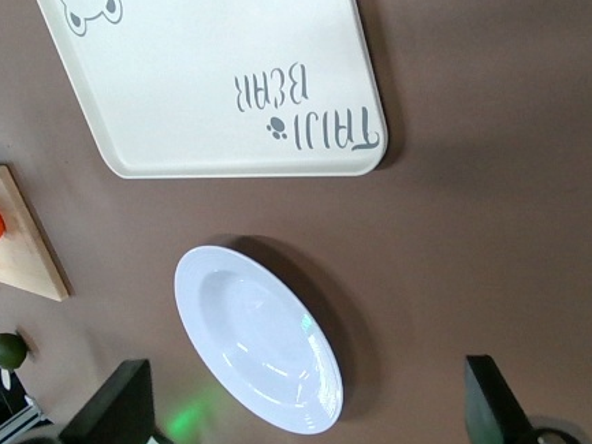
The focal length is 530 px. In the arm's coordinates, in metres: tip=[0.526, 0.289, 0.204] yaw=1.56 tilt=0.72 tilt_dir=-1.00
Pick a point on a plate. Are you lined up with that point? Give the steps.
Plate: pixel (252, 332)
Spot straight below the gripper: (529, 139)
Offset right in the image ≈ -0.248 m
Offset up in the image ≈ -0.285 m
Image right, in the arm's axes = (cos(yaw), sin(yaw)) = (cos(1.56), sin(1.56)) = (0.011, 1.000)
Image up, in the arm's axes = (-sin(yaw), cos(yaw)) = (-1.000, 0.011)
Move = offset right * image right + offset up * image up = -0.248 * (0.011, 1.000) + (-0.285) * (-1.000, 0.011) = (0.282, -0.251) m
New position = tip + move = (0.526, 0.289) + (0.282, -0.251) = (0.808, 0.038) m
Length of the move = sqrt(0.282^2 + (-0.251)^2) = 0.378 m
Lined up (within 0.02 m)? 0.378 >= 0.02, so no
